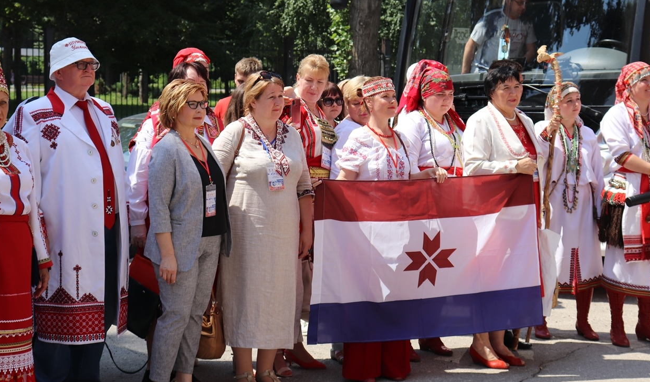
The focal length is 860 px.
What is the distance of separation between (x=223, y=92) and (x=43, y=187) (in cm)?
1727

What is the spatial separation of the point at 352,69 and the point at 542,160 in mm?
8727

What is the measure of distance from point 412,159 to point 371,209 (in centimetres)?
51

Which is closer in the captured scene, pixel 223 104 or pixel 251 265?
pixel 251 265

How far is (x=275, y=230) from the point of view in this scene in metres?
4.92

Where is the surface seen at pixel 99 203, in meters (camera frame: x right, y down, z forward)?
(-1.17, 0.07, 4.49)

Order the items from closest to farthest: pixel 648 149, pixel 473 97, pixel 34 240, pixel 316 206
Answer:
pixel 34 240 → pixel 316 206 → pixel 648 149 → pixel 473 97

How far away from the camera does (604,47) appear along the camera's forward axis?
754 cm

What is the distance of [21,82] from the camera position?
16.2m

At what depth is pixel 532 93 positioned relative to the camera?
25.3 feet

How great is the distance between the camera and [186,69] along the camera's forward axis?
5398 mm

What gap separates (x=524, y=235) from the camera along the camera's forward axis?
5584 millimetres

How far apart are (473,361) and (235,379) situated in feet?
5.35

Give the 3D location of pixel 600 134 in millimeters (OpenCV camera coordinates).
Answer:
(2148, -438, 6647)

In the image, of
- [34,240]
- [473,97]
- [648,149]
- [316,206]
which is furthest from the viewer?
[473,97]

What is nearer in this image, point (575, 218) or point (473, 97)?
point (575, 218)

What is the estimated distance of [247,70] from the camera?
20.4ft

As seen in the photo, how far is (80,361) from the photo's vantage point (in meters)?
4.71

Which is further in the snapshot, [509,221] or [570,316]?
[570,316]

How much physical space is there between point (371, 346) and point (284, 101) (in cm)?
160

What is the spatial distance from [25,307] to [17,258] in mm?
248

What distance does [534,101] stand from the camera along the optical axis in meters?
7.69

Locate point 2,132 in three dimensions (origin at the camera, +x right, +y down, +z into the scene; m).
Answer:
(-1.56, -0.28, 4.17)
